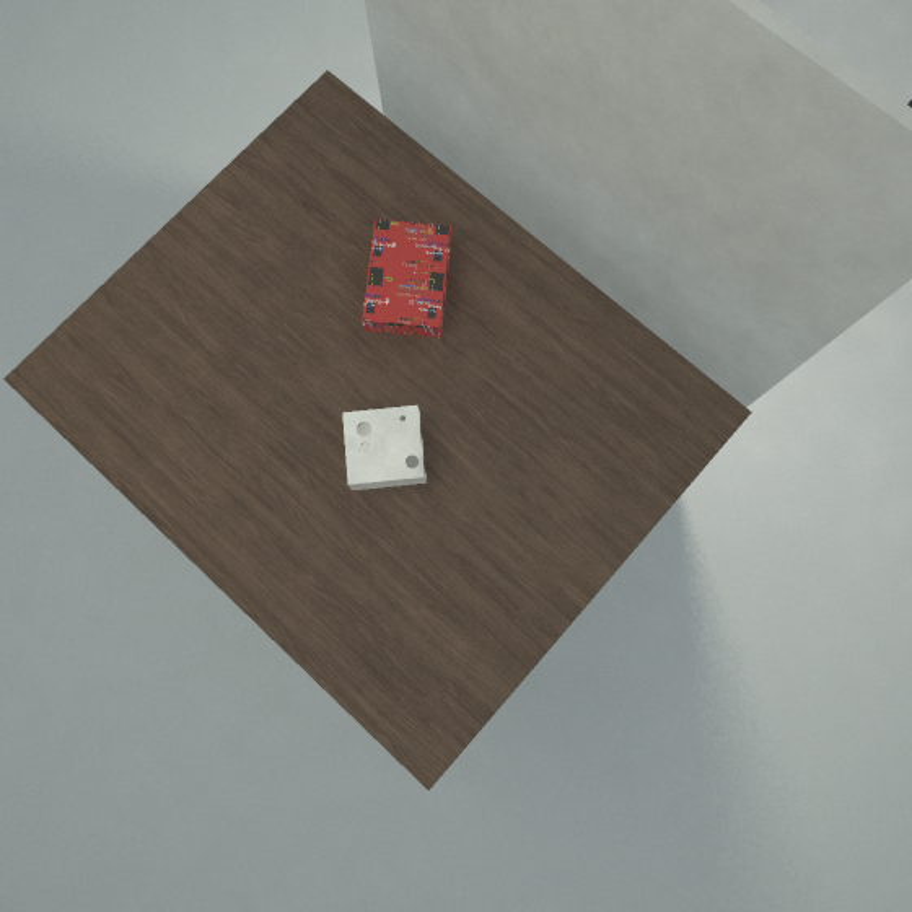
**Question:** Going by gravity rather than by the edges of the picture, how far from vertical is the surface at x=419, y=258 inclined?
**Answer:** approx. 90 deg

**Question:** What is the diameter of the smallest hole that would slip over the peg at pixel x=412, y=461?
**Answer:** approx. 1.8 cm

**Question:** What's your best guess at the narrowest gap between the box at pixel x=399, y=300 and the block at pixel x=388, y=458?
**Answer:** approx. 12.0 cm

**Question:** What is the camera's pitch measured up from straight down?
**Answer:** approx. 12 deg

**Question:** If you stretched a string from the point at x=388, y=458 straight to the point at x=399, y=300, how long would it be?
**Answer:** approx. 23.7 cm

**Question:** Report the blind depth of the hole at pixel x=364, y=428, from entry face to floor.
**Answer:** approx. 1.1 cm

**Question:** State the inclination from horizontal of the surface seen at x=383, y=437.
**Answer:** approx. 0 deg

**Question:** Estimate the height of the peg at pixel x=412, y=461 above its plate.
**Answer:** approx. 0.8 cm

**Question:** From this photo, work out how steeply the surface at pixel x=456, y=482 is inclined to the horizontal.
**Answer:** approx. 0 deg

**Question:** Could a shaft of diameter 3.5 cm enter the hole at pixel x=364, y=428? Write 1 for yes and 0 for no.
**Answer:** 0

